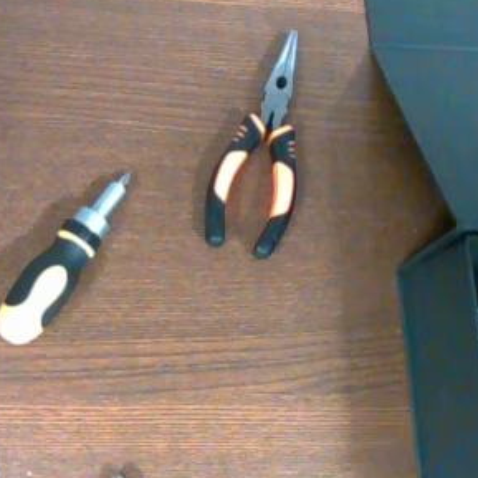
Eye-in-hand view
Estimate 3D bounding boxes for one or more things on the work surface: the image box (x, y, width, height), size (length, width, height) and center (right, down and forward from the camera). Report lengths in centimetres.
1. needle nose pliers: [205, 30, 93, 230]; [15.4, 5.1, 1.9]; [1.4, -6.4, 35.3] cm

